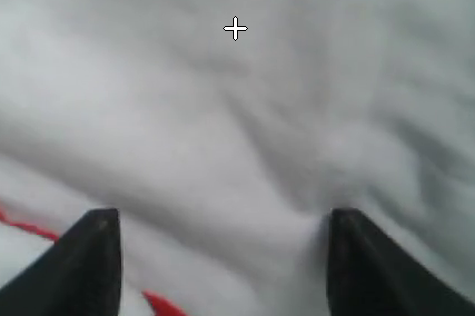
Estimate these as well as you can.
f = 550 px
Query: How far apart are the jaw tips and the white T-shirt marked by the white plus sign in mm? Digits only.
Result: 48
